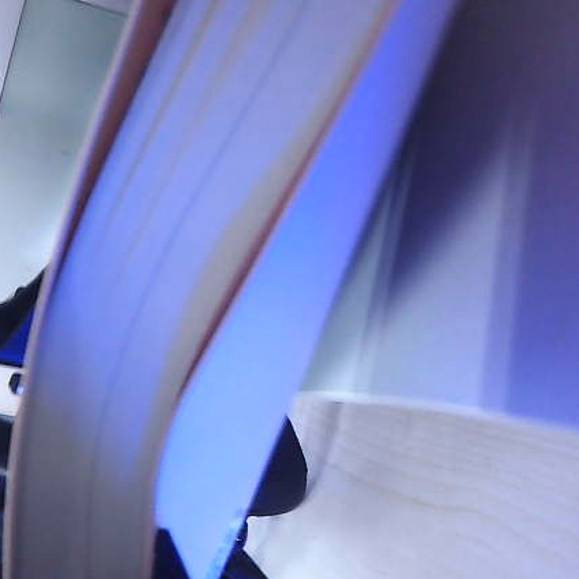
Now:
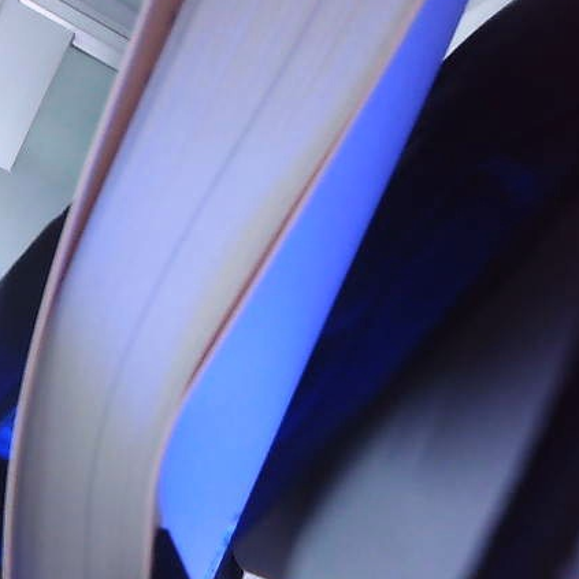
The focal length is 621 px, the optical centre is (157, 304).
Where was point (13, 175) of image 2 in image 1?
[0, 120]
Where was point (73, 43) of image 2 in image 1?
out of view
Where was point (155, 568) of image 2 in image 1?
on the gripper
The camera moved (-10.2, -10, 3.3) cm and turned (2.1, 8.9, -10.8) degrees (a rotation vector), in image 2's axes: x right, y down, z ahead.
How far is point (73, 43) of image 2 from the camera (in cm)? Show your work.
Same point in image 1: out of view, so can't triangulate
Depth ≈ 74.4 cm
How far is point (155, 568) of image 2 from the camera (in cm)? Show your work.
Same point in image 1: it moves with the camera, so can't triangulate
Depth ≈ 8.6 cm
